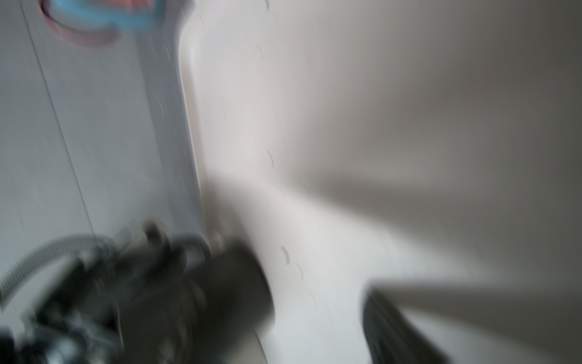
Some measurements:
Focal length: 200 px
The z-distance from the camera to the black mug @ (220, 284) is 0.166m.
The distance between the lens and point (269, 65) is 0.113m.
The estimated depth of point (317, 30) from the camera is 0.084m.
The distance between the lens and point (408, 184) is 0.071m.
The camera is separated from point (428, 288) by 0.073m.
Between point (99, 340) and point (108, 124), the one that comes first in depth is point (99, 340).
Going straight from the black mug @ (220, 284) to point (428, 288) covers 0.144m.
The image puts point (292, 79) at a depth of 0.101m.
